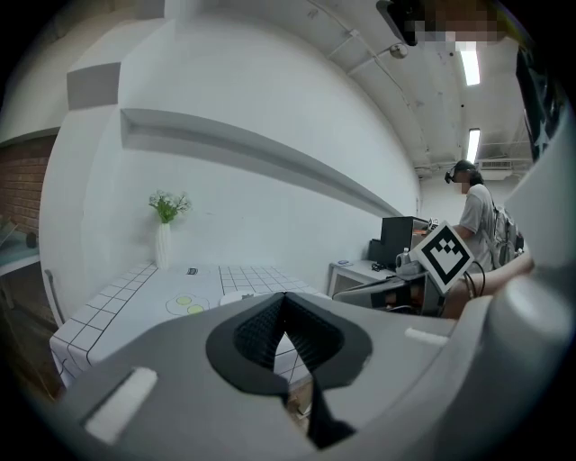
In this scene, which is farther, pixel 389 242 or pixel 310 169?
pixel 389 242

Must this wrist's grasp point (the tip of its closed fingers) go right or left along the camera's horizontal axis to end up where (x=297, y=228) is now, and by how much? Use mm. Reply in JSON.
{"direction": "right", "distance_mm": 65}

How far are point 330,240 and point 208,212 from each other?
97.2 centimetres

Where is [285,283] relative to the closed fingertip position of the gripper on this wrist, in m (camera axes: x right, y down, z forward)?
(-0.015, 0.203, 0.508)

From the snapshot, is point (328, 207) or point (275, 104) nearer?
point (275, 104)

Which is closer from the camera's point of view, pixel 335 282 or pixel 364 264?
pixel 335 282

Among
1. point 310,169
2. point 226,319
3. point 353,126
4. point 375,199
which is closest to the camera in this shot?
point 226,319

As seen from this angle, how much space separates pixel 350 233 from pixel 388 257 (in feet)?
1.45

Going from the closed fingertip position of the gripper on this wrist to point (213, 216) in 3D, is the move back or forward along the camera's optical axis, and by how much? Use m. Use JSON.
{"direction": "forward", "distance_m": 0.568}

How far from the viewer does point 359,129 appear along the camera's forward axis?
1.14 metres

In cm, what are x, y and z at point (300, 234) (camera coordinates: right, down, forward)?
(9.4, 3.9, 98.7)

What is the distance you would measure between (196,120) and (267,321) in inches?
32.54

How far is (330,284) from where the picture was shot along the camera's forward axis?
3.907 ft

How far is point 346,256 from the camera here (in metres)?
1.32

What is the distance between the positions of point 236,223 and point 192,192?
293 millimetres

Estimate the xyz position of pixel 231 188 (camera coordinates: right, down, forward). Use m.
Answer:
(-0.312, -0.229, 0.716)

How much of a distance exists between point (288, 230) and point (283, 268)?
269mm

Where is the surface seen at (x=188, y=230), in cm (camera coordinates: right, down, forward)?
(-51.1, 0.9, 61.5)

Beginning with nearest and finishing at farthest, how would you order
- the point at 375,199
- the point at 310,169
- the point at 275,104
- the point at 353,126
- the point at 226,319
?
the point at 226,319, the point at 275,104, the point at 310,169, the point at 353,126, the point at 375,199

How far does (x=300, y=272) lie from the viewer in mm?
1012

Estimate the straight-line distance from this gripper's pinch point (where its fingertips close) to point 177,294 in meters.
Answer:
0.46

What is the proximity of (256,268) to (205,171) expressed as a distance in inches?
24.20

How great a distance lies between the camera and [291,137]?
71.3 cm

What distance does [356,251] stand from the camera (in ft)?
4.69

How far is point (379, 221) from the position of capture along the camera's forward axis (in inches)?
67.74

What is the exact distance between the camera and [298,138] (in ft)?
2.43

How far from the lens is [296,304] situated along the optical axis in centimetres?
8.9
